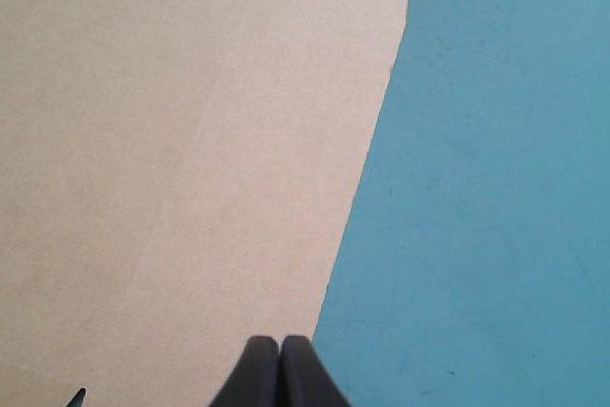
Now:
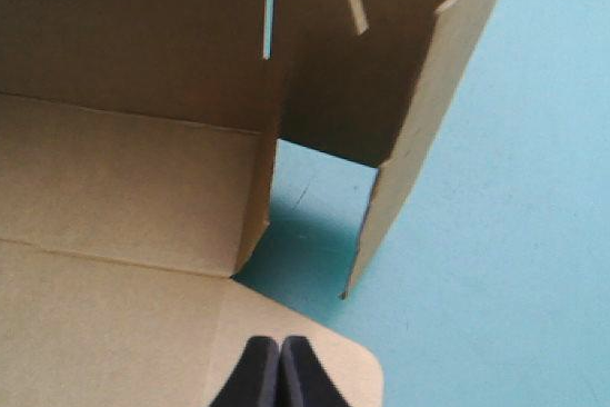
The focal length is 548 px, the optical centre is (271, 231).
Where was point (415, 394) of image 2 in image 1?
[395, 258]
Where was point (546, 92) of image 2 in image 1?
out of view
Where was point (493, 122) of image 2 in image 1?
out of view
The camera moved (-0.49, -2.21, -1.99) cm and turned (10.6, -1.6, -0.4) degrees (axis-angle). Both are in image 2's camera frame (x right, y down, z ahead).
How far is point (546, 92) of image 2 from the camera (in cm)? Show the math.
In image 1: out of view, so can't triangulate
Depth by eye ≈ 44.5 cm
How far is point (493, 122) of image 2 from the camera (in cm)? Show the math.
In image 1: out of view, so can't triangulate
Depth by eye ≈ 42.7 cm
